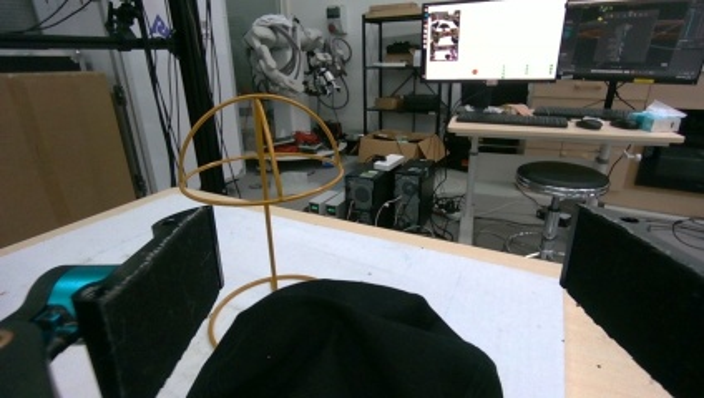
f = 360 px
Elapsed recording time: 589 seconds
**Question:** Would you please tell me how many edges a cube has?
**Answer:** A cube has 12 edges.

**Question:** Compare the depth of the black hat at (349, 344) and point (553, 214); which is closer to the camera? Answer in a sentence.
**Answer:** The black hat at (349, 344) is the nearer one.

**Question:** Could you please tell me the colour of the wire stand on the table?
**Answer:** Golden yellow

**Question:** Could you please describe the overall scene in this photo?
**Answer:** The photo shows a cluttered lab or workshop, with a wire stand and a piece of dark fabric on a table in the foreground between two gripper jaws. Behind it are a desk with two monitors, a round stool, a shelving unit and a robot arm. Computer towers, boxes and cables are spread around the floor.

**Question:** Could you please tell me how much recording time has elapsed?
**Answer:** The elapsed recording time is 589 seconds.

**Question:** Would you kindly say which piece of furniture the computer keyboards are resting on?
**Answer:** The desk in the background

